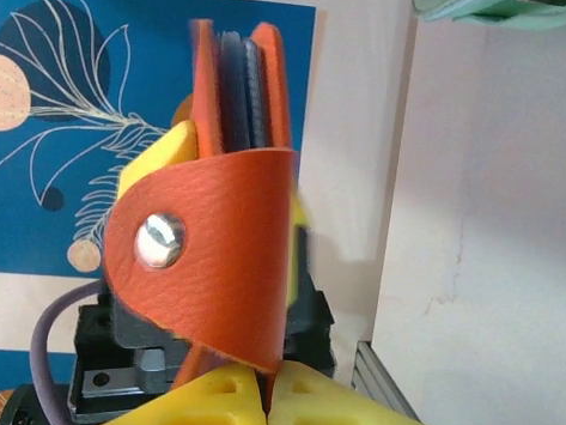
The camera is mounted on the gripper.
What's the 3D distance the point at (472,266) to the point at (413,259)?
0.13 meters
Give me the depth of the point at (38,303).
0.67 meters
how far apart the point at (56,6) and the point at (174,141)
0.58 meters
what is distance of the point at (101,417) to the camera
0.16 meters
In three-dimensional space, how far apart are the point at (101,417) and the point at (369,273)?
0.62 meters
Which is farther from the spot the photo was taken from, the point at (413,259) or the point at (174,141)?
the point at (413,259)
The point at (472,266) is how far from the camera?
0.45 meters
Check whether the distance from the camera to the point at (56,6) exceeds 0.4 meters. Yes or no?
yes
